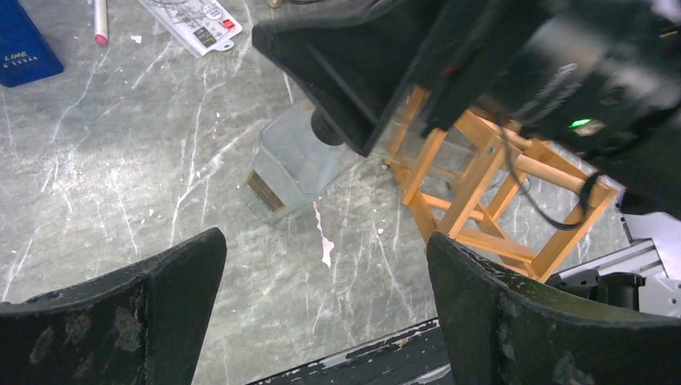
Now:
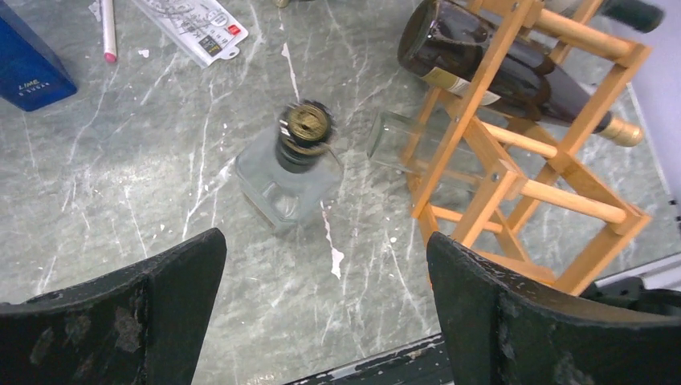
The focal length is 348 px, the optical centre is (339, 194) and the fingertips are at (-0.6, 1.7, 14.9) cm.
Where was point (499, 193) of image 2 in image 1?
[496, 165]
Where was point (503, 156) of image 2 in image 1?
[495, 135]
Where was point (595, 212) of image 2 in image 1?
[574, 185]
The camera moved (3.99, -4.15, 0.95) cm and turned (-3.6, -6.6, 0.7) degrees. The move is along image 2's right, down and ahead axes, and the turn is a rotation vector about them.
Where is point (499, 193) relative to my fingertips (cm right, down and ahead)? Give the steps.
Same point in image 1: (496, 165)
Lens distortion: small
With the camera's turn undone = (496, 165) rotated by (3.6, 6.6, -0.7) degrees = (548, 138)
Parallax in y = 138 − 193 = -55 px
Pixels from centre = 138 − 194 = -56 px
Depth = (focal length × move down − pixels from centre × move ahead) ÷ parallax = (348 × (-4.15) − (-56) × 0.95) ÷ (-55) = (-1444.2 − (-53.2)) ÷ (-55) = -1391 ÷ (-55) = 25.3 cm
Right of the camera = (x − centre x) × depth ÷ focal length = (499 − 339) × 25.3 ÷ 348 = 11.6 cm
Down from the camera = (y − centre y) × depth ÷ focal length = (193 − 194) × 25.3 ÷ 348 = -0.1 cm
Offset = (right, down, depth) − fingertips = (11.6, -0.1, 25.3) − (-0.6, 1.7, 14.9) = (12.2, -1.8, 10.4) cm
Is that point where the fingertips would close? no
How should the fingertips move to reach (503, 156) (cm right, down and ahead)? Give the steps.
Same point in image 1: (495, 135)
Lens distortion: small
With the camera's turn undone = (495, 135) rotated by (3.6, 6.6, -0.7) degrees = (548, 105)
Parallax in y = 105 − 156 = -51 px
Pixels from centre = 105 − 194 = -89 px
Depth = (focal length × move down − pixels from centre × move ahead) ÷ parallax = (348 × (-4.15) − (-89) × 0.95) ÷ (-51) = (-1444.2 − (-84.55)) ÷ (-51) = -1359.65 ÷ (-51) = 26.7 cm
Right of the camera = (x − centre x) × depth ÷ focal length = (503 − 339) × 26.7 ÷ 348 = 12.6 cm
Down from the camera = (y − centre y) × depth ÷ focal length = (156 − 194) × 26.7 ÷ 348 = -2.9 cm
Offset = (right, down, depth) − fingertips = (12.6, -2.9, 26.7) − (-0.6, 1.7, 14.9) = (13.2, -4.6, 11.8) cm
Is that point where the fingertips would close? no
